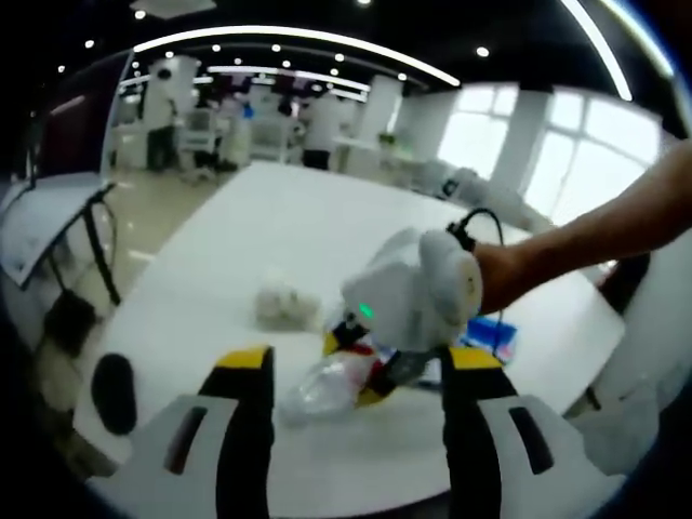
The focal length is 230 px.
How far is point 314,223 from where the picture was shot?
0.579m

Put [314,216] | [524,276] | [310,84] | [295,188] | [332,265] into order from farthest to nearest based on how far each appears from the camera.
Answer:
[310,84]
[295,188]
[314,216]
[332,265]
[524,276]

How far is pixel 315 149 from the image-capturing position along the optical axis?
8.183ft

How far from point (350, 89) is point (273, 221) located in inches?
228.21

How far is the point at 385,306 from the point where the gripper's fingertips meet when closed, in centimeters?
2.9

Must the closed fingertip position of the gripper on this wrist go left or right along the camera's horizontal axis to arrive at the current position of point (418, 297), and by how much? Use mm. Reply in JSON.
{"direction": "right", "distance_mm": 36}

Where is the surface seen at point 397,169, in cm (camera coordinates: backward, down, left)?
(-317.0, -124.1, -61.5)

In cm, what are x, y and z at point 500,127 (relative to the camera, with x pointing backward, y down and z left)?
(-261.6, -195.1, -222.3)

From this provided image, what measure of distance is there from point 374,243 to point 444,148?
4356 millimetres

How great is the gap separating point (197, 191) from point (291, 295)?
2747 millimetres

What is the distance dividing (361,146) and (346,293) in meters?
3.180

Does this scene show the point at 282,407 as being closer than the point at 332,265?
Yes

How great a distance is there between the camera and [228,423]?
0.050 meters

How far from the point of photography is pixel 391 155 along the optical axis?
3.071m

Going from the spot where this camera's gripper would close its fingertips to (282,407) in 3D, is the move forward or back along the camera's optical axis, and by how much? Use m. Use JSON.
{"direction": "forward", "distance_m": 0.073}

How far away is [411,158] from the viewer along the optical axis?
3194 millimetres

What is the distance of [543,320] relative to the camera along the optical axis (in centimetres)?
47.0

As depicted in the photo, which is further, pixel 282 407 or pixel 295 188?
pixel 295 188

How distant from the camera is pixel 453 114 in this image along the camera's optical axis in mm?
3721

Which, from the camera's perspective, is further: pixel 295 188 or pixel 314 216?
pixel 295 188

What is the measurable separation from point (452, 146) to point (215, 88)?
4246 mm

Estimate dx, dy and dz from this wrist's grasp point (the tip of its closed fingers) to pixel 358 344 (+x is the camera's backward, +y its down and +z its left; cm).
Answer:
(-11.5, 4.9, -0.6)

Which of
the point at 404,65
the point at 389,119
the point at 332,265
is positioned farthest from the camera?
the point at 389,119

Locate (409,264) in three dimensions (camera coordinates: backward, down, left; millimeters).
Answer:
(-120, 5, -29)

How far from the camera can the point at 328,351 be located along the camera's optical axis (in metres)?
0.238

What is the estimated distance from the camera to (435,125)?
4297 mm

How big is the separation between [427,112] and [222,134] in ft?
14.739
